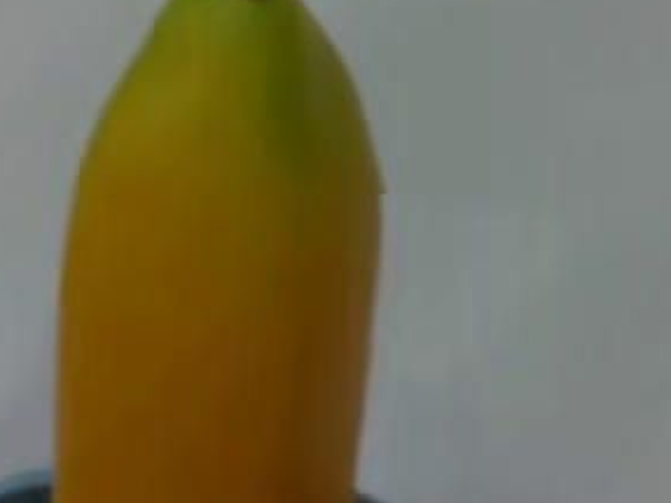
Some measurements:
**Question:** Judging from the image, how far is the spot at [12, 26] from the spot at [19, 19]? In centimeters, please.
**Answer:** 0.3 cm

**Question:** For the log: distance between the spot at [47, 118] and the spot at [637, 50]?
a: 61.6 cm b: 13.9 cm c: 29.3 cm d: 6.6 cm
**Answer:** b

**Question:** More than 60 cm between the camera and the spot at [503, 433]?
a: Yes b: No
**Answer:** b

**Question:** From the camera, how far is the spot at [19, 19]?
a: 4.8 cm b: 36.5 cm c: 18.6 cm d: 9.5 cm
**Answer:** b

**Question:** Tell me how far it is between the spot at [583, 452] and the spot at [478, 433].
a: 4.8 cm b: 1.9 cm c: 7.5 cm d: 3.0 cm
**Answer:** b

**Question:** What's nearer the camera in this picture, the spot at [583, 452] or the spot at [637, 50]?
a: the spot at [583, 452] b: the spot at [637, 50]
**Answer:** a

